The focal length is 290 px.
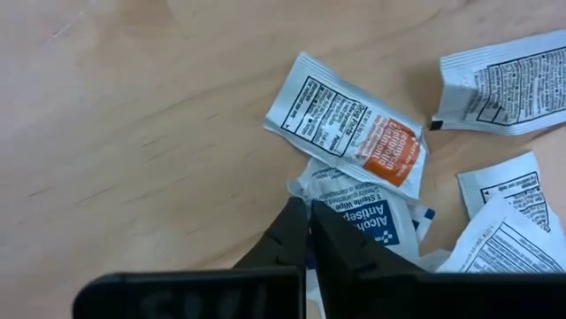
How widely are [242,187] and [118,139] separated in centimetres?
4.9

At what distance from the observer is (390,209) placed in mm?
106

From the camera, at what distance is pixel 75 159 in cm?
10.6

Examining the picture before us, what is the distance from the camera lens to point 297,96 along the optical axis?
0.10 meters

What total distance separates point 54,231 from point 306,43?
12.1cm

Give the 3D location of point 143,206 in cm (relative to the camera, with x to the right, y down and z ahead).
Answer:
(-5.5, 1.7, 11.1)

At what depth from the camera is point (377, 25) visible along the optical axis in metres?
0.10

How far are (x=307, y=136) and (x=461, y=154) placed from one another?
0.06 m

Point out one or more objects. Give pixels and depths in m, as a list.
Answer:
- orange-printed sachet (348, 130): 0.102 m
- alcohol wipe sachet (367, 213): 0.105 m

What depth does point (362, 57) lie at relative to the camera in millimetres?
100

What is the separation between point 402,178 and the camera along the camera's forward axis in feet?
0.34

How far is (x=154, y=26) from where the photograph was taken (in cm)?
9.7

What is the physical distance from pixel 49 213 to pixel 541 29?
19.4 centimetres

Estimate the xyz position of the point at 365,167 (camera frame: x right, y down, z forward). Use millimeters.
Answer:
(29, 2, 103)

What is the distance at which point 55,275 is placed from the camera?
4.57 inches
